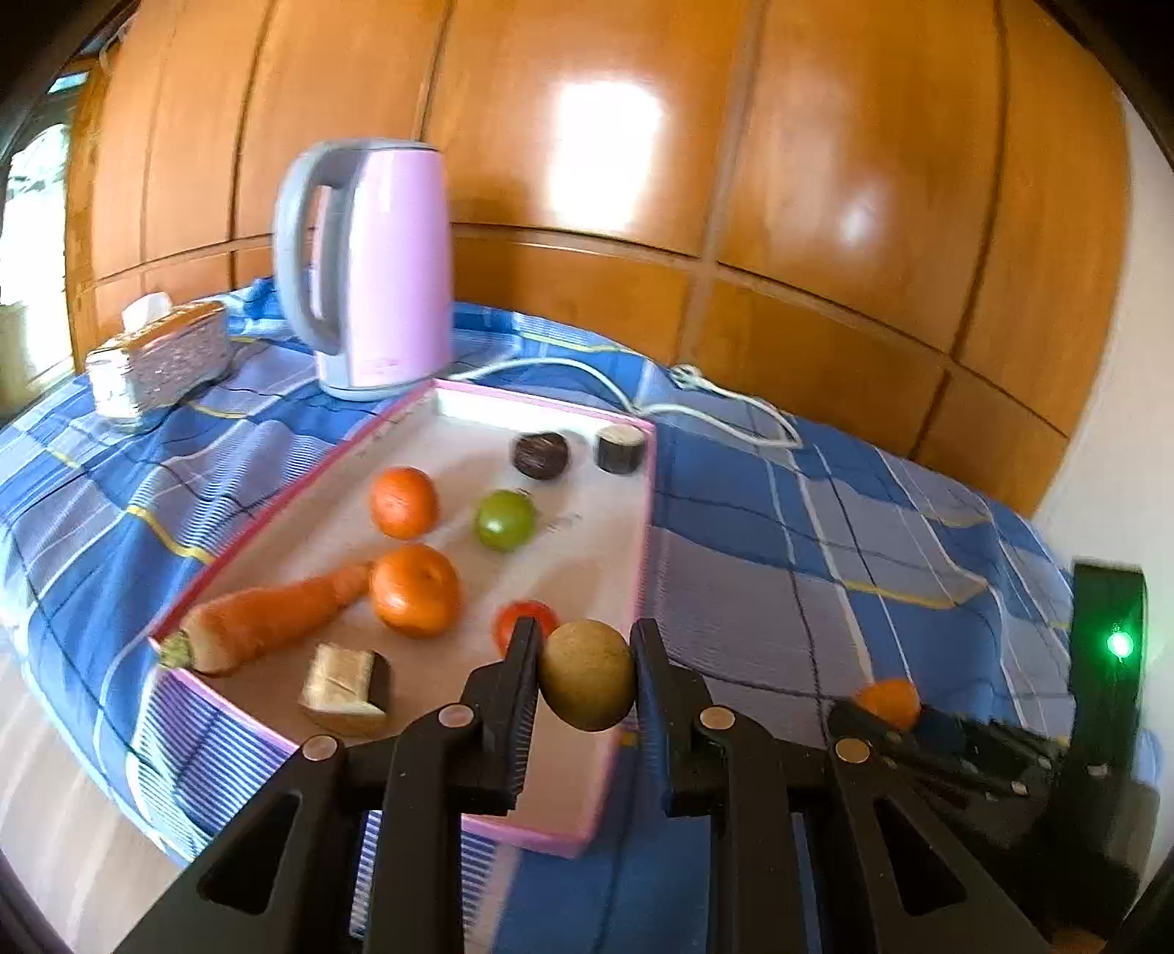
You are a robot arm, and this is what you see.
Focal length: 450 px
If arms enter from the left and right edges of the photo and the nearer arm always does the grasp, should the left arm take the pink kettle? yes
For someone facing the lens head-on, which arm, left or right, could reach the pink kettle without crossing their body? right
